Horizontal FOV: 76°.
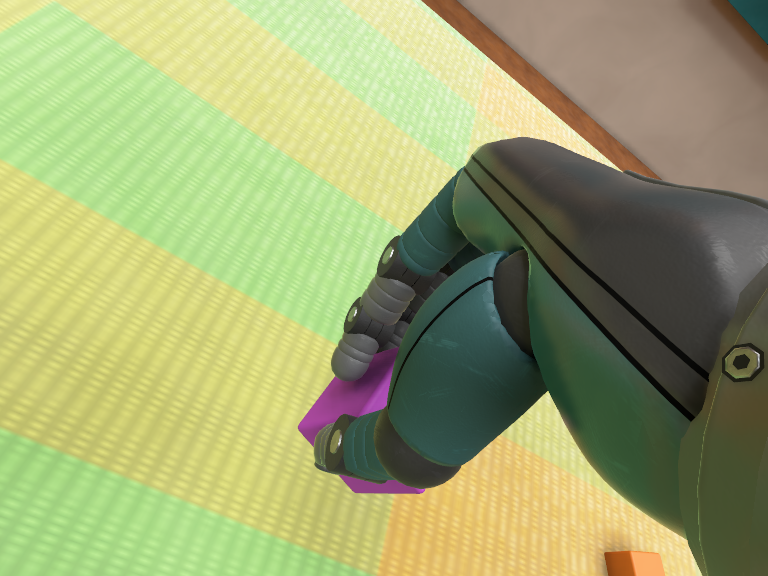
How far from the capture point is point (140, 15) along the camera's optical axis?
0.378 metres

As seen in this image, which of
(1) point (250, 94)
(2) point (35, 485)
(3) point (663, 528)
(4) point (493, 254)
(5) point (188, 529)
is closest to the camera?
(4) point (493, 254)

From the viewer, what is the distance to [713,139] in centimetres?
303.5

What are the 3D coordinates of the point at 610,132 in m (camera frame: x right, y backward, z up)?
(1.450, -3.152, 0.995)

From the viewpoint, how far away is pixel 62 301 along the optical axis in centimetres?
25.9

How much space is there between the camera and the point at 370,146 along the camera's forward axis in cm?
46.0

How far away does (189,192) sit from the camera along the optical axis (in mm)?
331

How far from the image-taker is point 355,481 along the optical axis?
186 mm

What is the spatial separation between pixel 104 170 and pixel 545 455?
0.383 metres

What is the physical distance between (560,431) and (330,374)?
0.223m

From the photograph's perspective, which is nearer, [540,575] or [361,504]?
[361,504]

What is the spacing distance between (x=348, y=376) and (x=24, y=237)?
0.685 ft

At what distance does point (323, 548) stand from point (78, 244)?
21.9 cm

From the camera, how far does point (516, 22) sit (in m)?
2.796

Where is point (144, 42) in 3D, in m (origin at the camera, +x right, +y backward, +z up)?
(-0.179, -0.368, 0.184)

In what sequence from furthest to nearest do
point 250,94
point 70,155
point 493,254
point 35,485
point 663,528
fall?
point 663,528, point 250,94, point 70,155, point 35,485, point 493,254

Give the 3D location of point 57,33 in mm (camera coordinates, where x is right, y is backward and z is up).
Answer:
(-219, -331, 171)

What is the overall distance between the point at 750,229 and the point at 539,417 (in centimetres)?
38.5

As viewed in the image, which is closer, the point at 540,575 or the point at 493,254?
the point at 493,254

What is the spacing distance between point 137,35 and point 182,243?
0.587ft

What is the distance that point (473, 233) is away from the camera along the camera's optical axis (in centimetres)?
11.9

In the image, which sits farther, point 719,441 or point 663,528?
point 663,528

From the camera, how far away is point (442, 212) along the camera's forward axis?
14.6 centimetres
